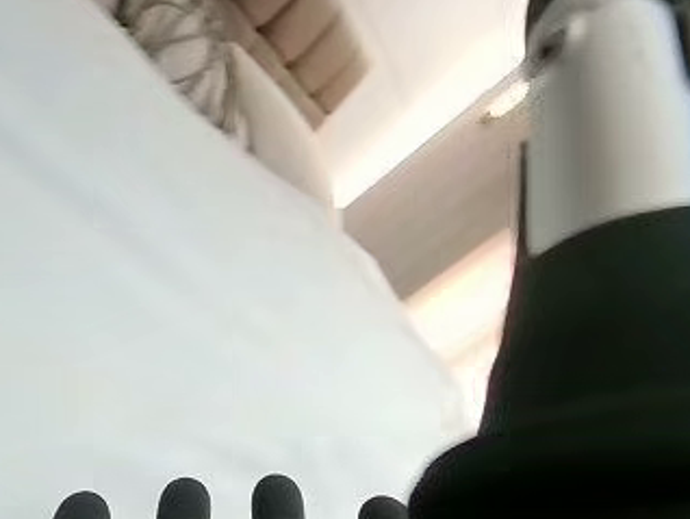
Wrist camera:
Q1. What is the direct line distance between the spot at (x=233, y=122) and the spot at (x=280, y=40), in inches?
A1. 22 inches

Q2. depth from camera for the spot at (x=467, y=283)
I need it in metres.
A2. 2.67 metres

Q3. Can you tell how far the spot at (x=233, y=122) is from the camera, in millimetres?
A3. 1167 millimetres

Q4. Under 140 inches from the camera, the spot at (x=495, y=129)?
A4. Yes

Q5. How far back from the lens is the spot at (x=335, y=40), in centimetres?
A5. 177 centimetres

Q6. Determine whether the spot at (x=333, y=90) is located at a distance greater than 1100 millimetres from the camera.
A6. Yes

